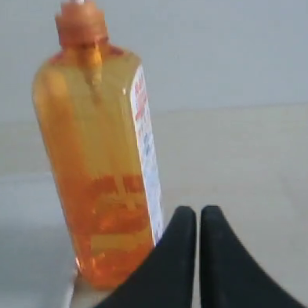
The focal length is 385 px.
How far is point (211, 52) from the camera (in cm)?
65.0
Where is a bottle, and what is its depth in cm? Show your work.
Pixel: (103, 161)
Opposite edges: (41, 131), (149, 114)
Apparent size = √((149 - 41)² + (131 - 114)²) = 109 px
Physical size ≈ 8.4 cm
Distance from the camera = focal length × physical size / apparent size = 385 × 8.4 / 109 = 29.7 cm
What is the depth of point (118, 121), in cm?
28.6
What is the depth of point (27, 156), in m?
0.583
